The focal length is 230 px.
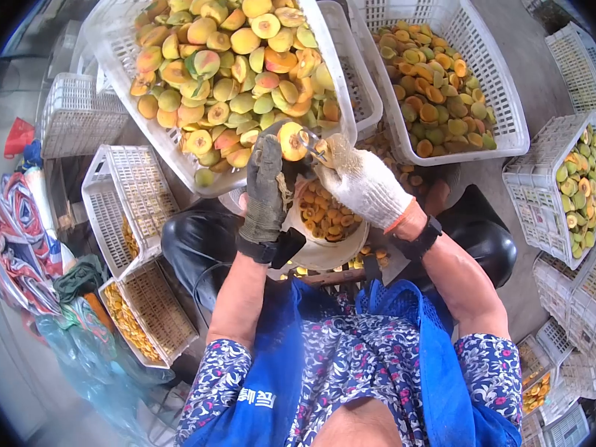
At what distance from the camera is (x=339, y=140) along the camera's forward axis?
261 millimetres

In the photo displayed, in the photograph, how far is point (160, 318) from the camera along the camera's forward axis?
0.886 m

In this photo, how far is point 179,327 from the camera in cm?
96.7

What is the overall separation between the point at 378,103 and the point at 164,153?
42.1cm

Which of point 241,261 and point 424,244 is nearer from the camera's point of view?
point 424,244

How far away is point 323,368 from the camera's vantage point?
228 mm

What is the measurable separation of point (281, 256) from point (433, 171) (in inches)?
21.99

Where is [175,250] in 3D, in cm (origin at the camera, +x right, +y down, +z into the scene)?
(-22.7, 4.8, 37.8)

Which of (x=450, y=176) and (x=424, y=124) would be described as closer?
(x=424, y=124)

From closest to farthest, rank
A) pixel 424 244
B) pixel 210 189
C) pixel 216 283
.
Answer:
pixel 424 244, pixel 216 283, pixel 210 189

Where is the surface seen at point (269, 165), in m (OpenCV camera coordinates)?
(-0.034, -0.070, 0.270)

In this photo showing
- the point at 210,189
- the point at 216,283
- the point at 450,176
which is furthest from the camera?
the point at 450,176

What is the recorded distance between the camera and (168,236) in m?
0.381

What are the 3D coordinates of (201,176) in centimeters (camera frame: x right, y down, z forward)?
(-19.9, -9.9, 44.0)

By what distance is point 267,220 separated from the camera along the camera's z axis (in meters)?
0.299

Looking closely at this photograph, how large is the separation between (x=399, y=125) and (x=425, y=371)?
0.420 metres

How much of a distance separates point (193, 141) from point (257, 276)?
0.940 ft

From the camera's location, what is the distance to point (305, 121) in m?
0.432

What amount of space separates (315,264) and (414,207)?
37.9cm

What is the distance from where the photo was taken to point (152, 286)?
923 mm

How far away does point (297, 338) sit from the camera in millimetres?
249

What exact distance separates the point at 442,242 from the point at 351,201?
13.0cm

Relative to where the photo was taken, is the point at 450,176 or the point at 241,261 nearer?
the point at 241,261
